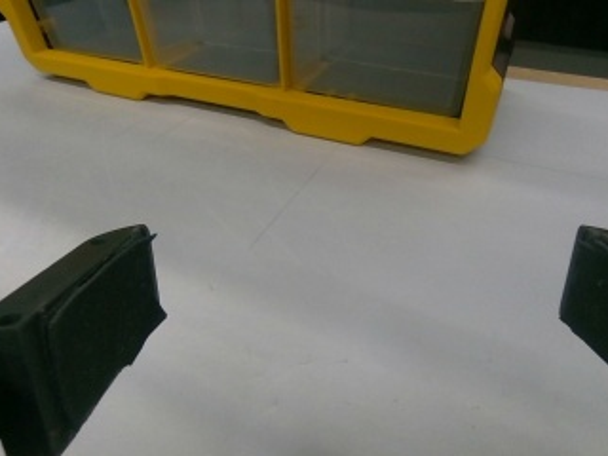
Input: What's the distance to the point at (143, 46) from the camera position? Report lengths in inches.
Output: Approx. 12.4 in.
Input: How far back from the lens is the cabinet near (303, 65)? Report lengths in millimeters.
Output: Approx. 268 mm.
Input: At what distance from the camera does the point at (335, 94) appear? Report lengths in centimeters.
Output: Approx. 26.8 cm.
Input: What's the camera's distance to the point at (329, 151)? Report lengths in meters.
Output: Approx. 0.268 m.
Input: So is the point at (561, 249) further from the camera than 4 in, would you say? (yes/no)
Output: Yes.
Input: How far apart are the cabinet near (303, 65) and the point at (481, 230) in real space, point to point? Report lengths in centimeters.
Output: Approx. 15.4 cm.
